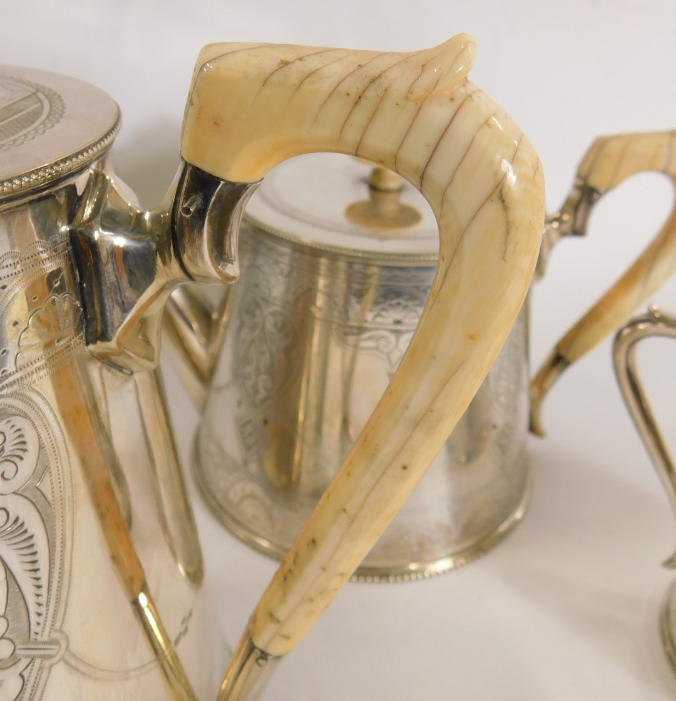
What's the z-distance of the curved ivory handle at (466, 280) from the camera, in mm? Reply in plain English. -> In this image, the depth of the curved ivory handle at (466, 280) is roughly 227 mm.
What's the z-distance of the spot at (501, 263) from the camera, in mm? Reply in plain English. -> In this image, the depth of the spot at (501, 263) is roughly 224 mm.
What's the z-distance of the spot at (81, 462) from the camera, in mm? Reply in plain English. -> In this image, the depth of the spot at (81, 462) is roughly 245 mm.
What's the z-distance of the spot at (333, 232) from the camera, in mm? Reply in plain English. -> In this image, the depth of the spot at (333, 232) is roughly 327 mm.
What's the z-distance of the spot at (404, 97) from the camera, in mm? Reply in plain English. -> In this image, the depth of the spot at (404, 97) is roughly 221 mm.
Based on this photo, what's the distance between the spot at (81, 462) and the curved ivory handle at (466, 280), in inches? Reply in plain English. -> The distance separating the spot at (81, 462) and the curved ivory handle at (466, 280) is roughly 3.6 in.
